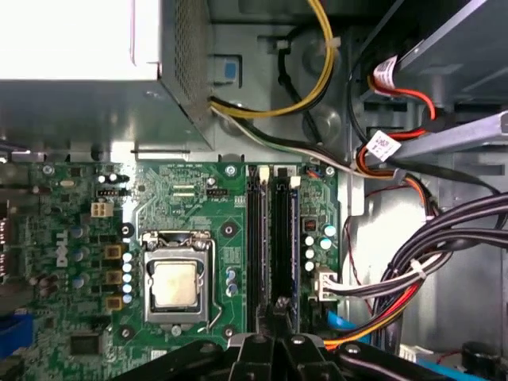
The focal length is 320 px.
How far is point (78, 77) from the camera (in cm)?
8.8
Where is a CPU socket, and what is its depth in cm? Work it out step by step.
Pixel: (178, 257)
Endpoints: (178, 231), (178, 323)
Apparent span = 323 − 231 = 92 px
Actual span ≈ 6.6 cm
Distance from the camera = focal length × actual span / apparent span = 320 × 6.6 / 92 = 23.0 cm
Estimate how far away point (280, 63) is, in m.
0.242
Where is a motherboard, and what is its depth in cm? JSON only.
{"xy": [147, 258], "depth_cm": 22.3}
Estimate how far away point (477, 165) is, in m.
0.247
